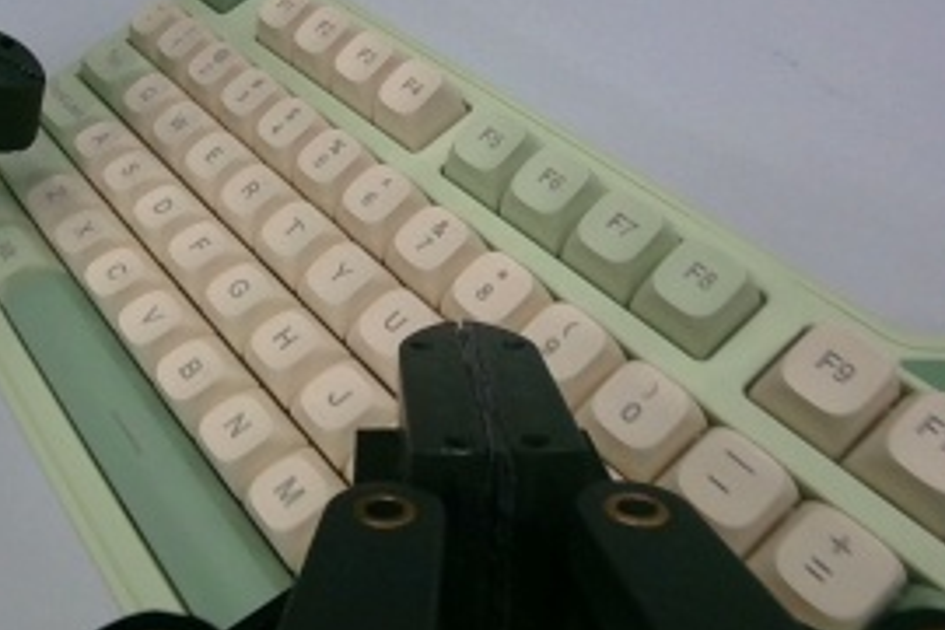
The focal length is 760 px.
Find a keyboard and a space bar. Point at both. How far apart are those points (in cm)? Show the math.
Keyboard: pixel (278, 197), depth ≈ 18.2 cm
Space bar: pixel (208, 544), depth ≈ 13.9 cm
Gap in the image plane ≈ 7.2 cm
Depth gap = 18.2 - 13.9 = 4.3 cm
Distance = sqrt(gap in the image plane^2 + depth gap^2) = sqrt(7.2^2 + 4.3^2) = 8.4 cm
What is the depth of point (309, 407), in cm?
14.9
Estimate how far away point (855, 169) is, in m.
0.194
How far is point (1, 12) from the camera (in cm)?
31.7
